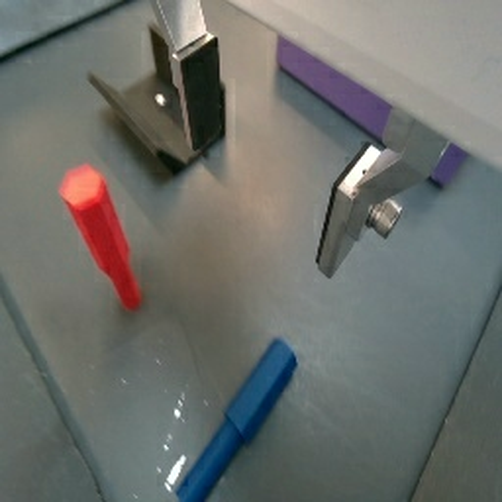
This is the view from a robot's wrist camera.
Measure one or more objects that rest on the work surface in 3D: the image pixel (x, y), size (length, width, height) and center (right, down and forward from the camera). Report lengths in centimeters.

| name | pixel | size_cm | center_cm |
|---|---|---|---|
| red plastic peg | [83, 189] | [2.2, 2.2, 10.0] | [-9.5, 0.1, 20.8] |

